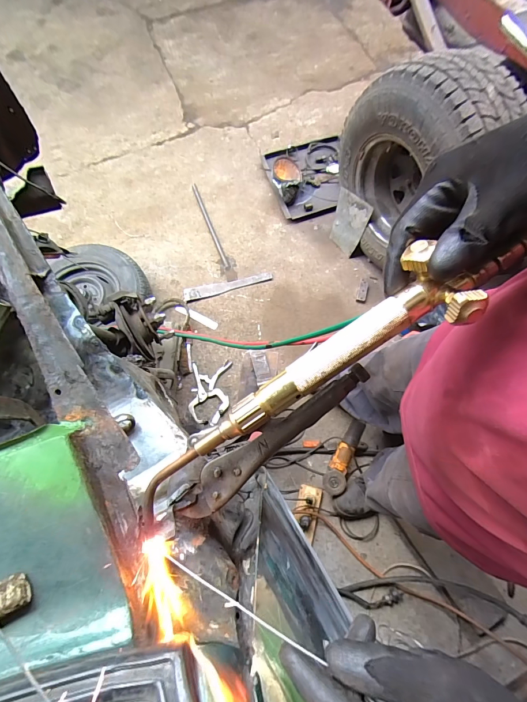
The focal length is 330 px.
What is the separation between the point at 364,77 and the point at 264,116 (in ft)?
2.81

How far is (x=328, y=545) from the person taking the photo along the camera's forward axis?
119.3 cm

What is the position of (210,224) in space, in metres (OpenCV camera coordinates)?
(-0.265, -0.635, 1.670)

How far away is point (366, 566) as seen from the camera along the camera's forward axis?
3.833 feet

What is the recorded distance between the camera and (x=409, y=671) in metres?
0.21

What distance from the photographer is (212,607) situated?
0.870 ft

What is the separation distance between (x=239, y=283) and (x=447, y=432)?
1.32 meters

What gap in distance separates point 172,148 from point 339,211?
0.99m

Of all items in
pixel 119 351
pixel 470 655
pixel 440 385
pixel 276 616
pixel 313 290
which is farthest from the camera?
pixel 313 290

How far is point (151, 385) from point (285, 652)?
0.37m

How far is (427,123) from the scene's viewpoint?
1.00 m

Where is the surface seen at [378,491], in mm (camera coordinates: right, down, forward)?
(248, 304, 717)

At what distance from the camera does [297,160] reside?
1.80 meters

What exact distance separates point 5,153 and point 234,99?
154.2cm

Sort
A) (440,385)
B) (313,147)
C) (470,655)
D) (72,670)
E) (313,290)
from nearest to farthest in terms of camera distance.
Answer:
(72,670) → (440,385) → (470,655) → (313,290) → (313,147)

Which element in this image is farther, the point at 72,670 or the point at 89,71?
the point at 89,71

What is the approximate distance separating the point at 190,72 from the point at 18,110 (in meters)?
1.62

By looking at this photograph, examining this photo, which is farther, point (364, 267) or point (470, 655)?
point (364, 267)

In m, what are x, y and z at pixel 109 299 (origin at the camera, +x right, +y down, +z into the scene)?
(-0.435, -0.144, 0.939)

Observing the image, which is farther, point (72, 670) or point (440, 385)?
point (440, 385)

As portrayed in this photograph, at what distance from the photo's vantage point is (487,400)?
11.20 inches

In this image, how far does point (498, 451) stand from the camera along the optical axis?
0.911 ft

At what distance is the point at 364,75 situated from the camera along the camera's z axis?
7.171ft
